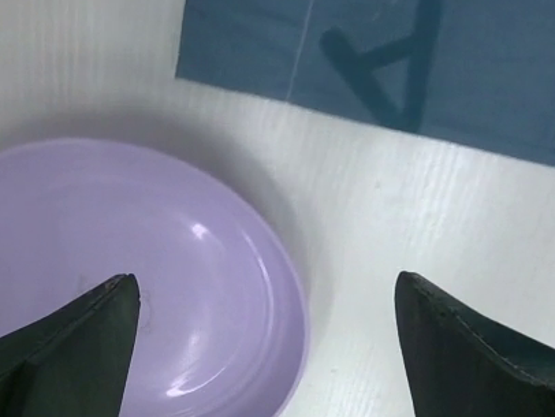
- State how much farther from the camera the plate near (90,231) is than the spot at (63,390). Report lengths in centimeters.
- about 16.7 cm
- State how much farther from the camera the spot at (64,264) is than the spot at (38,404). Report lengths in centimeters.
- about 18.5 cm
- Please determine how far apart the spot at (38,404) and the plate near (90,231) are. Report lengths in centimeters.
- about 18.7 cm
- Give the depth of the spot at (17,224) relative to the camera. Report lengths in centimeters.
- about 26.0 cm
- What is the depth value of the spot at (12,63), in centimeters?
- about 22.7 cm
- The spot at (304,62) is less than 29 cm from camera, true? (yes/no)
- yes
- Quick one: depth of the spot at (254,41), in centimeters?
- about 22.5 cm
